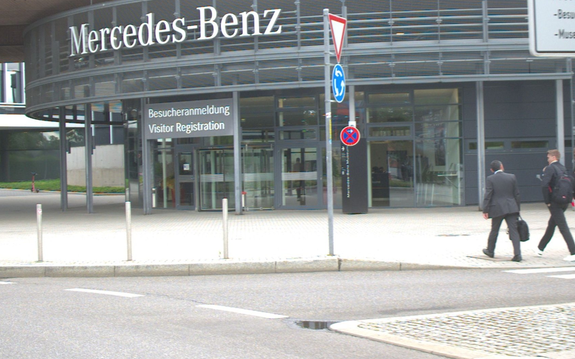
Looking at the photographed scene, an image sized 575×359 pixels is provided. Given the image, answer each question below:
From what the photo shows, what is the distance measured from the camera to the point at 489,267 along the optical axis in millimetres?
17354

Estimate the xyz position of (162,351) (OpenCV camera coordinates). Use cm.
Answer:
(-106, 145, 989)

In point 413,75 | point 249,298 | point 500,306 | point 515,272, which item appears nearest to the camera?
point 500,306

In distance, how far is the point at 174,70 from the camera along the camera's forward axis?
3799 centimetres

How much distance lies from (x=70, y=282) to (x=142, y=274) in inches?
40.9

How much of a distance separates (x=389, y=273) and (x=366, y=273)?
0.33 meters

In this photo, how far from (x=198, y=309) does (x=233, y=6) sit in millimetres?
32338

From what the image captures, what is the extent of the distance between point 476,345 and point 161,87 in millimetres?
29106

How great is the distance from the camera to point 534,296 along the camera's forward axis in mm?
13753

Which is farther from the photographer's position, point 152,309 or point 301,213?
point 301,213

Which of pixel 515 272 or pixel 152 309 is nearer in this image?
pixel 152 309

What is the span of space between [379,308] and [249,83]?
78.0ft

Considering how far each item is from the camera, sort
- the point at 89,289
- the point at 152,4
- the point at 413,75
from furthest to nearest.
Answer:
the point at 152,4 > the point at 413,75 > the point at 89,289

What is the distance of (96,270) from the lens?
1709 centimetres

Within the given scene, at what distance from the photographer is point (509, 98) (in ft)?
127

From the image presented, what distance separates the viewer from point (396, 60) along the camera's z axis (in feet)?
115

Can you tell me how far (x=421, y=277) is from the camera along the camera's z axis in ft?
52.8

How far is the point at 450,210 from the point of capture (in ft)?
118

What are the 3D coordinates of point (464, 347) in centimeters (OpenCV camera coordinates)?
(150, 142, 993)

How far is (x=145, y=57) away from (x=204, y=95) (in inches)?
165

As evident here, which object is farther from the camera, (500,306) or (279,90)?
(279,90)

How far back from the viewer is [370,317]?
12175mm

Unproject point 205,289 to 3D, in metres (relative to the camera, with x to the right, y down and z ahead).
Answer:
(-1.06, 1.41, 15.09)
